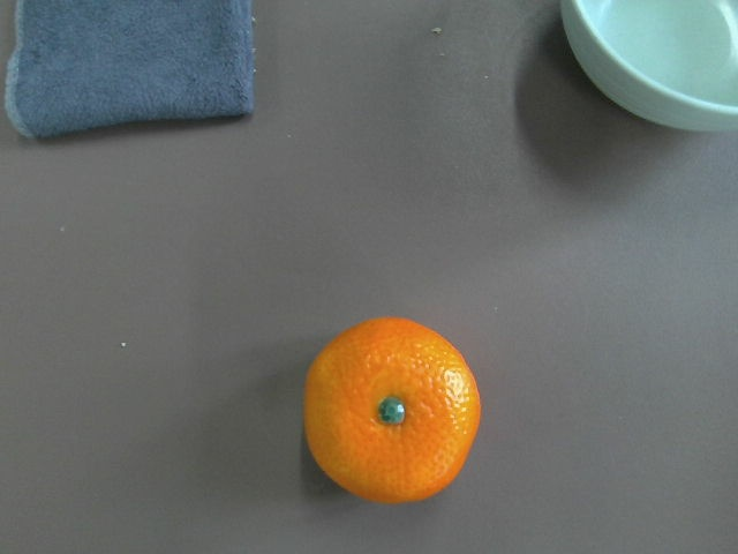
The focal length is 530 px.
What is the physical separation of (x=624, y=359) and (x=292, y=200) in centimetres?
17.3

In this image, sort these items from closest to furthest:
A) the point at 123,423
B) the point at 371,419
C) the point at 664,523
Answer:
1. the point at 371,419
2. the point at 664,523
3. the point at 123,423

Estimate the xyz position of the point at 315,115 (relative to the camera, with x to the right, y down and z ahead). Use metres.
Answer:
(-0.028, -0.081, 0.272)

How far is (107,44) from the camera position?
10.86 inches

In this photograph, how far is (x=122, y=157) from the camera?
0.28 meters

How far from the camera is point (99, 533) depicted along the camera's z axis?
0.25 metres

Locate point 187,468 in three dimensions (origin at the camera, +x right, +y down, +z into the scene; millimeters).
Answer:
(-85, 90, 248)

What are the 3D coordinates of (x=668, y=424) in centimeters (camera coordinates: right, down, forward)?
(13.2, 6.6, 23.6)

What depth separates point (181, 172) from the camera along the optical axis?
272 mm

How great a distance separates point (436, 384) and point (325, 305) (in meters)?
0.08

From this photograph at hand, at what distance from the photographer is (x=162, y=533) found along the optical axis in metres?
0.24

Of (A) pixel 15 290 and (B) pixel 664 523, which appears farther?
(A) pixel 15 290

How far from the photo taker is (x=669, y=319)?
9.56 inches

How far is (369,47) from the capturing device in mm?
275

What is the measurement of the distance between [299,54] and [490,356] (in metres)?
0.18

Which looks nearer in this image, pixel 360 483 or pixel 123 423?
pixel 360 483

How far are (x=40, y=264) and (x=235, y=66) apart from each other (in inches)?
5.52

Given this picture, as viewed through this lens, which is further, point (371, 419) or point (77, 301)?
point (77, 301)

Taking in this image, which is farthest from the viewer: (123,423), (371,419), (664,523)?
(123,423)

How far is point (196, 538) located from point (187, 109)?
0.20m

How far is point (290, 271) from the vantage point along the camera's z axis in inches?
10.22

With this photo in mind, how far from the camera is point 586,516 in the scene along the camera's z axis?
0.762 ft

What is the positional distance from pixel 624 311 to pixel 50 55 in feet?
1.03
